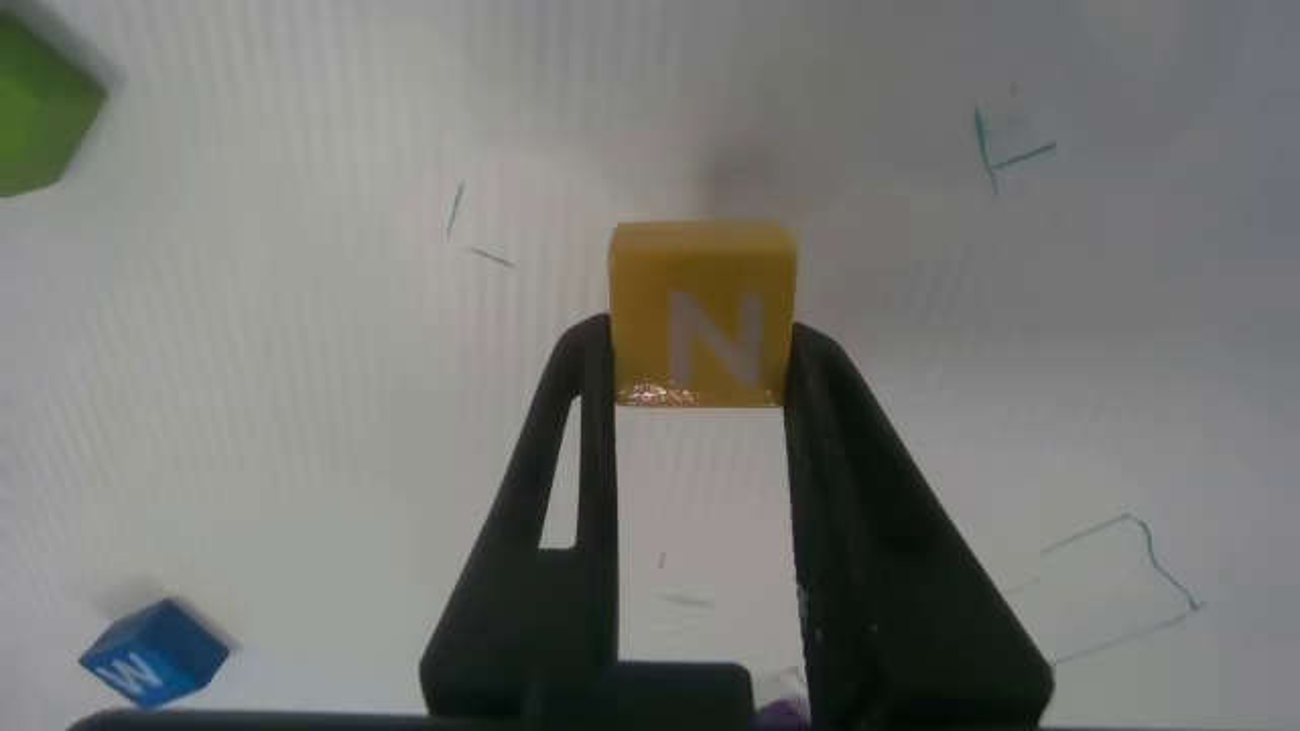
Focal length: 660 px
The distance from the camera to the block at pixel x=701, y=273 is 10.9 cm.
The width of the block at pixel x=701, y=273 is 3.1 cm.
